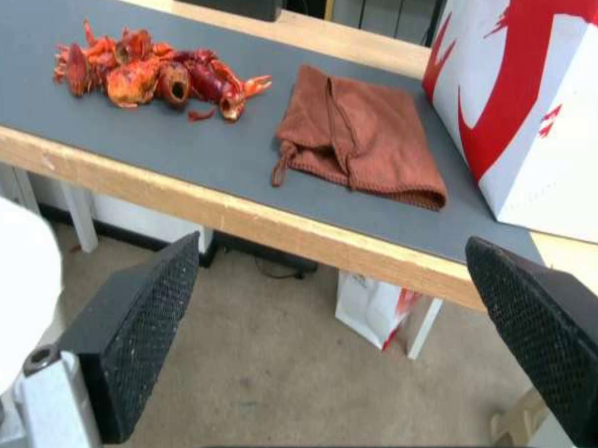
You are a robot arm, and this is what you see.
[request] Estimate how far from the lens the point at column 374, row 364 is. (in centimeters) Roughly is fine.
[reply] 106
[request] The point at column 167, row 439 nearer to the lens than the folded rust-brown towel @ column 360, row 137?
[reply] No
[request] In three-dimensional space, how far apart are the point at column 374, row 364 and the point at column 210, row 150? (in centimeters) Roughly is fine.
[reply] 92
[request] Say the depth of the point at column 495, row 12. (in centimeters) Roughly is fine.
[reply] 32
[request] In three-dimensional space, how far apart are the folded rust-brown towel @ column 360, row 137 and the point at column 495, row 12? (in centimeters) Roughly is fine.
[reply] 16
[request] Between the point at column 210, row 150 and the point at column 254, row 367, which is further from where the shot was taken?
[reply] point at column 254, row 367
